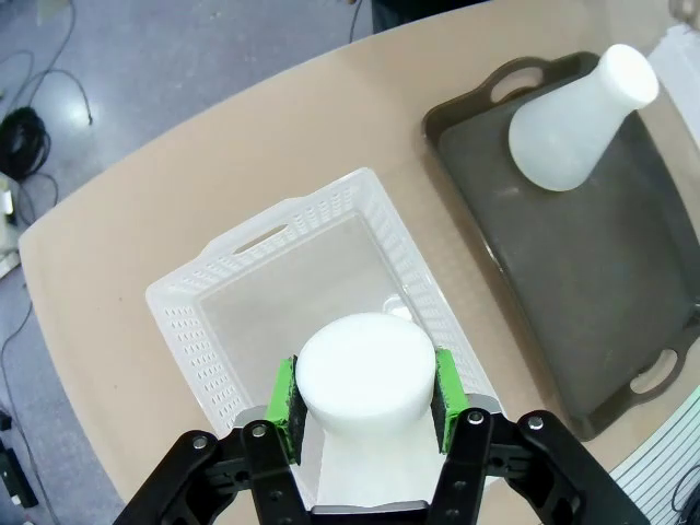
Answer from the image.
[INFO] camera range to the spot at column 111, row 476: 34.5 centimetres
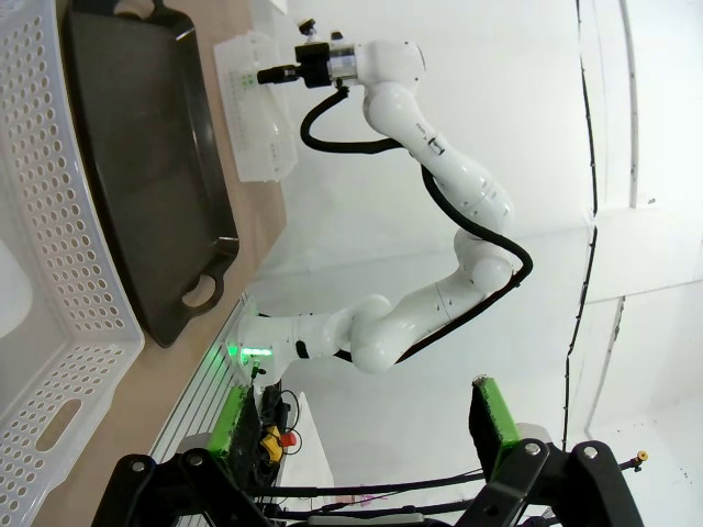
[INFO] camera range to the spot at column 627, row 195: 143.3 centimetres
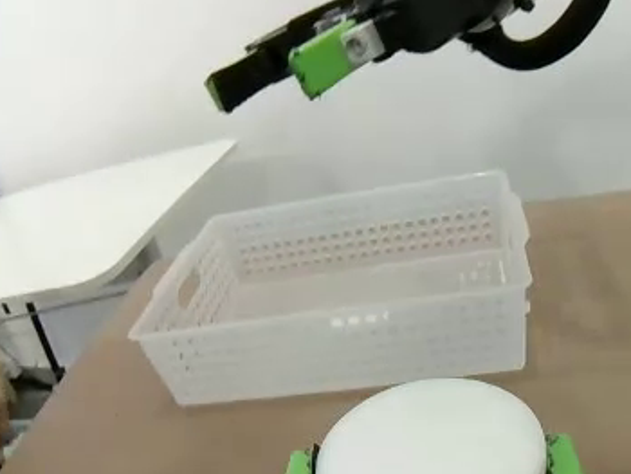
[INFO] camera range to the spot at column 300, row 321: 42.2 centimetres
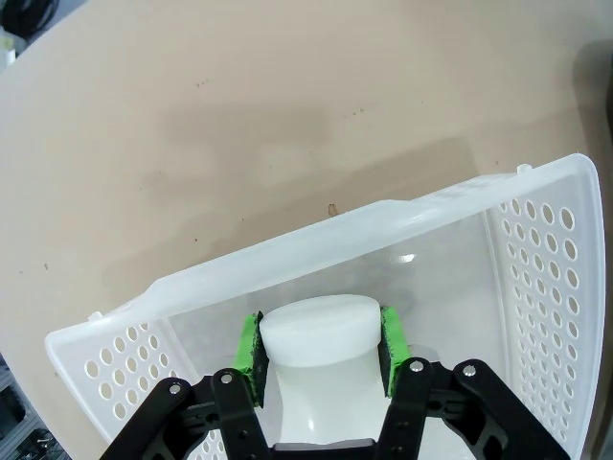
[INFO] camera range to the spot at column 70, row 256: 17.7 centimetres
